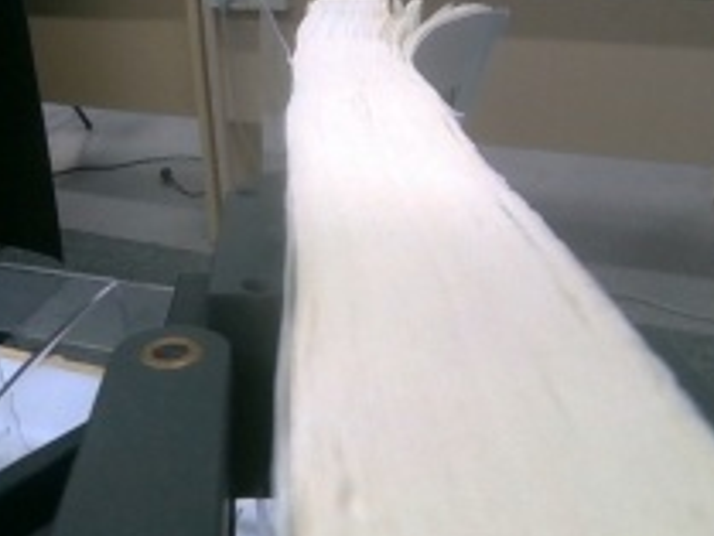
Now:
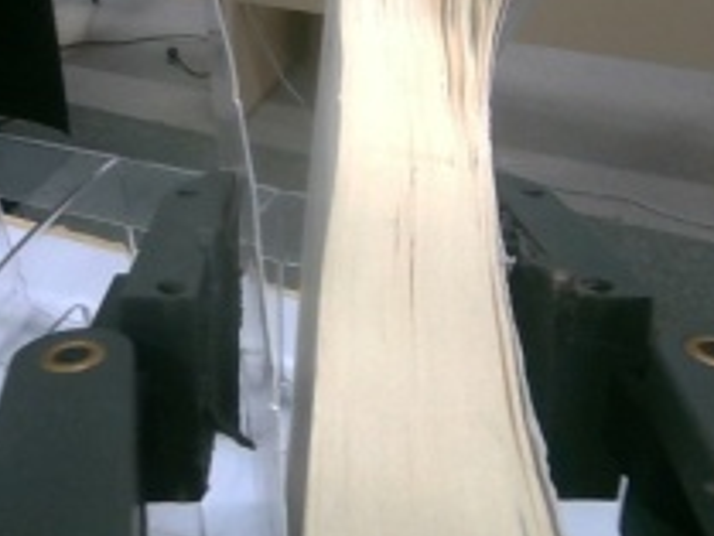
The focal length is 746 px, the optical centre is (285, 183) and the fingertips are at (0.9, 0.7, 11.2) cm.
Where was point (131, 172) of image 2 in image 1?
[130, 295]
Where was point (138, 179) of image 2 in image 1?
[137, 302]
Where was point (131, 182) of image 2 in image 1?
[130, 306]
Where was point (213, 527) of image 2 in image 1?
out of view
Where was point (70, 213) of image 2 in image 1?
[66, 341]
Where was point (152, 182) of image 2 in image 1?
[151, 305]
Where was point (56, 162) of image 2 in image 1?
[51, 288]
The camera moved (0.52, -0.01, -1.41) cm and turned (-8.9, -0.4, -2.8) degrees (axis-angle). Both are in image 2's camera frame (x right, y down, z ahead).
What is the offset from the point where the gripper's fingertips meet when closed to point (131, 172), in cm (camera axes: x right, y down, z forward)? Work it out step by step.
Same point in image 1: (130, 295)
Lens distortion: small
With the camera's turn undone = (130, 295) rotated by (8.9, 0.4, 2.8) degrees = (135, 171)
Disparity in x = 135 - 131 = 4 px, too small to triangulate
Depth by eye ≈ 33.5 cm
Right of the camera = (x - centre x) · depth / focal length = (131 - 285) · 33.5 / 746 = -6.9 cm
Down from the camera = (y - centre y) · depth / focal length = (172 - 183) · 33.5 / 746 = -0.5 cm
Offset = (right, down, depth) - fingertips = (-6.9, -0.5, 33.5) - (0.9, 0.7, 11.2) = (-7.8, -1.2, 22.3) cm
Would closing now pinch that exact spot? no
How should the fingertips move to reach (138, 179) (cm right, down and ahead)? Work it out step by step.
Same point in image 1: (137, 302)
Lens distortion: small
With the camera's turn undone = (137, 302) rotated by (8.9, 0.4, 2.8) degrees = (141, 178)
Disparity in x = 141 - 138 = 3 px, too small to triangulate
Depth by eye ≈ 33.7 cm
Right of the camera = (x - centre x) · depth / focal length = (138 - 285) · 33.7 / 746 = -6.6 cm
Down from the camera = (y - centre y) · depth / focal length = (179 - 183) · 33.7 / 746 = -0.2 cm
Offset = (right, down, depth) - fingertips = (-6.6, -0.2, 33.7) - (0.9, 0.7, 11.2) = (-7.5, -0.9, 22.5) cm
Would closing now pinch that exact spot? no
